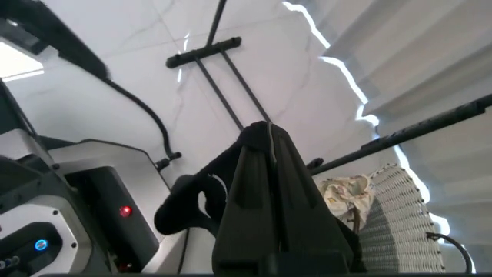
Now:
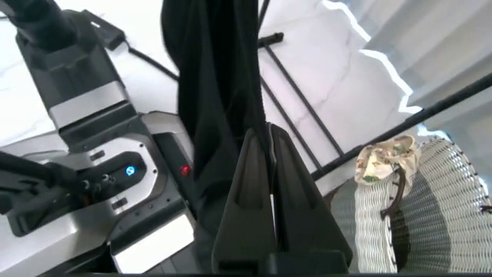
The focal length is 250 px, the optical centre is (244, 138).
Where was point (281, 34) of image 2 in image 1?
[239, 38]
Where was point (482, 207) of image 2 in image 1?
[427, 233]
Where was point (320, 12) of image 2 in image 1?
[280, 15]
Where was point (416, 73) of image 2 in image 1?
[372, 83]
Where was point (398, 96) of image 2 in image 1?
[355, 105]
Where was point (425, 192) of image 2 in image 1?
[377, 213]
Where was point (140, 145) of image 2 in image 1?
[53, 212]
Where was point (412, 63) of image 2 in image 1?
[369, 72]
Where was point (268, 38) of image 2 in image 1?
[225, 43]
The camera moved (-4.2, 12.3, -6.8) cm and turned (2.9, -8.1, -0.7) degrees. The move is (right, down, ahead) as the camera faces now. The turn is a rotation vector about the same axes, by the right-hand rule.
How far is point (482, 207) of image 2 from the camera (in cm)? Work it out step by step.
Same point in image 1: (427, 233)
Lens distortion: too large to triangulate
Estimated depth: about 67.3 cm
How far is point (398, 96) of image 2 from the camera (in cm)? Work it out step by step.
Same point in image 1: (355, 105)
Lens distortion: small
With the camera's turn undone = (355, 105) rotated by (-2.9, 8.1, 0.7) degrees = (400, 117)
Disparity in y = 117 - 96 = 21 px
Pixels from centre = 117 - 138 = -21 px
Depth = (focal length * move down - pixels from centre * move ahead) / disparity = (250 * 12.3 - (-21) * (-6.8)) / 21 = (3075 - 142.8) / 21 = 2932.2 / 21 = 139.6 cm
